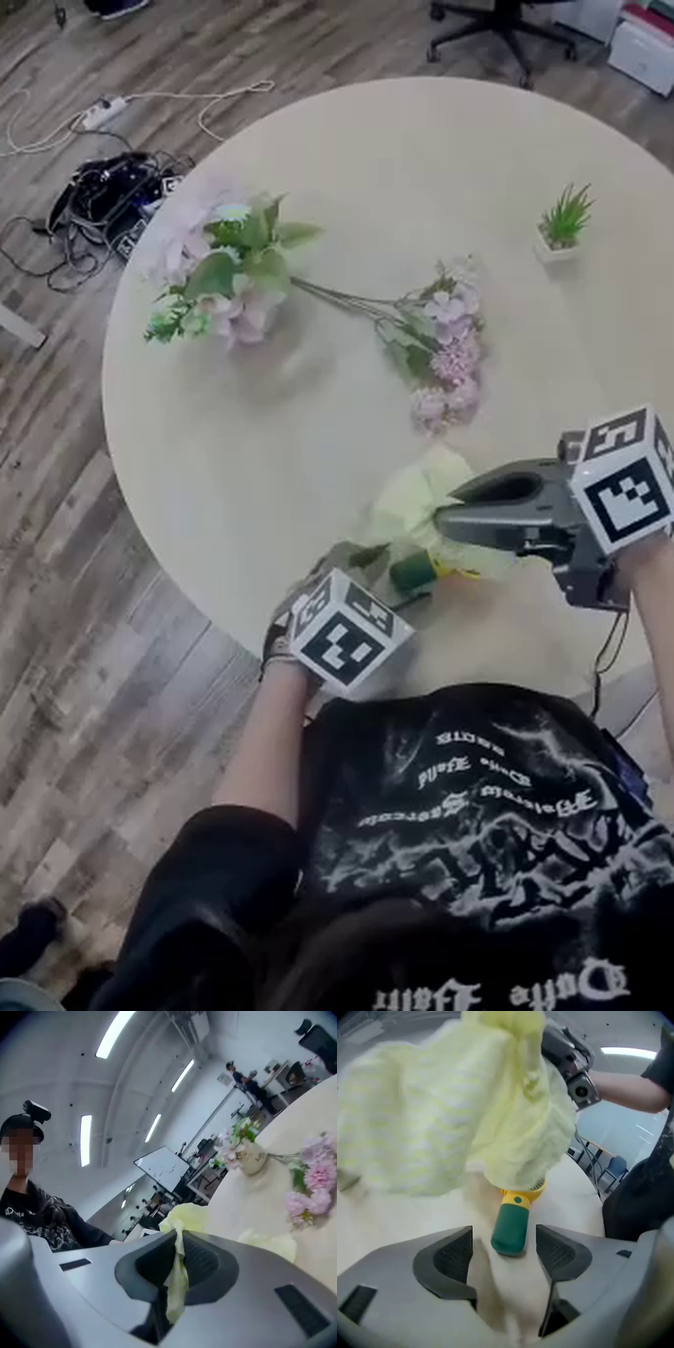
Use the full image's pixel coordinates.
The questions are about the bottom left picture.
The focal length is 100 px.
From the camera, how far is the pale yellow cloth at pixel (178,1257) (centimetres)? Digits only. 9.0
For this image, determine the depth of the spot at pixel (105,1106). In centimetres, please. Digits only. 223.4
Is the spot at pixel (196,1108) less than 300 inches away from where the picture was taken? Yes.
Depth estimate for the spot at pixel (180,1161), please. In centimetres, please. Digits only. 270.1
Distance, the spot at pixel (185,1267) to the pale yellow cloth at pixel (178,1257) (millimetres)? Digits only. 17
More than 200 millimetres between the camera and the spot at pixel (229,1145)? Yes.
